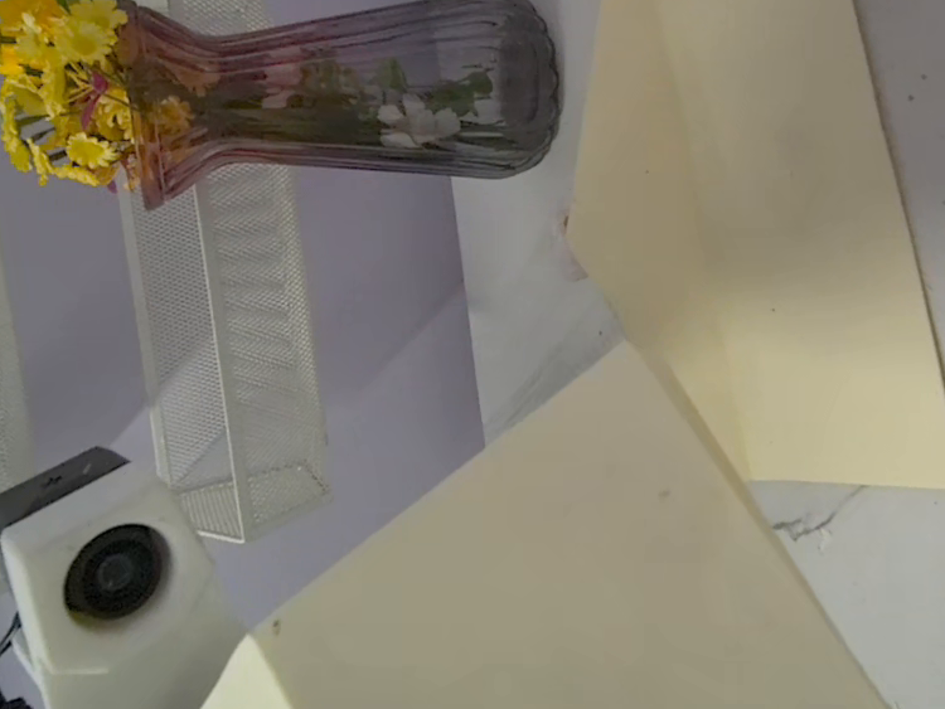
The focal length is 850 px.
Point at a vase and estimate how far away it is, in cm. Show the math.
Location: (422, 88)
Endpoints: (132, 105), (557, 67)
Apparent span = √((557 - 132)² + (105 - 67)²) = 427 px
True span ≈ 21.5 cm
Depth = focal length · true span / apparent span = 850 · 21.5 / 427 = 42.8 cm
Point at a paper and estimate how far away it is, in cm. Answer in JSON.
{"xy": [742, 241], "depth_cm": 35.0}
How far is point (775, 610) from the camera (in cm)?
12.5
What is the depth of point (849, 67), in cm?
28.5
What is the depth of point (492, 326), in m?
0.64
